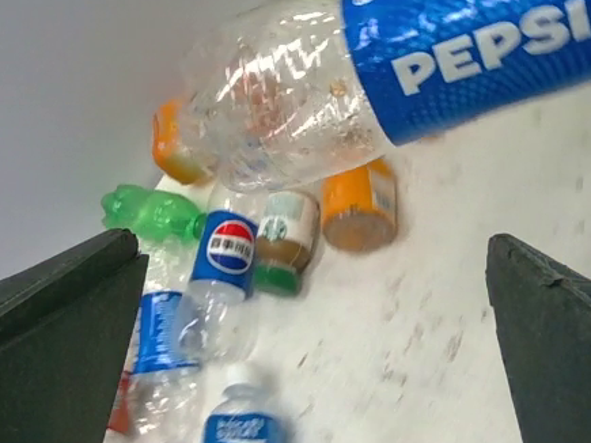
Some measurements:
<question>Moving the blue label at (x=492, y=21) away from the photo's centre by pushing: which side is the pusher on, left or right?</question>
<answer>Left</answer>
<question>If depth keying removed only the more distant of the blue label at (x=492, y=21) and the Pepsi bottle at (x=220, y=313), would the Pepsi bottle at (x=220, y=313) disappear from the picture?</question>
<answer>Yes</answer>
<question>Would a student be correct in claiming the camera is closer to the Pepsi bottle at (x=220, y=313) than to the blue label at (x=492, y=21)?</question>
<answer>No</answer>
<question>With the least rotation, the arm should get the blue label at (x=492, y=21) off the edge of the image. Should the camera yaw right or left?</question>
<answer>Left</answer>
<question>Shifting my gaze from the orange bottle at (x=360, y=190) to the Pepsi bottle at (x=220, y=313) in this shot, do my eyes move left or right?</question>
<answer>Left</answer>
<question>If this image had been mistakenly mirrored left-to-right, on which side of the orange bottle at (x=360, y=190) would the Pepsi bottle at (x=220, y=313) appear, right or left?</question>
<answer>Right</answer>
